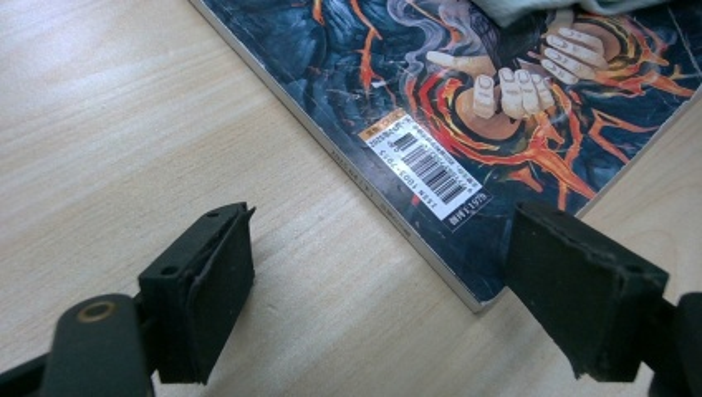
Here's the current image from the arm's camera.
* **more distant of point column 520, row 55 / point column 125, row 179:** Point column 520, row 55
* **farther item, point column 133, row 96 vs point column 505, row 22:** Point column 505, row 22
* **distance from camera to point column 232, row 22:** 13.9 cm
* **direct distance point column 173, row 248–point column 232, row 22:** 10.6 cm
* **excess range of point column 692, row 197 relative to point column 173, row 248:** 6.2 cm
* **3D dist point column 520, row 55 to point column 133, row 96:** 15.0 cm
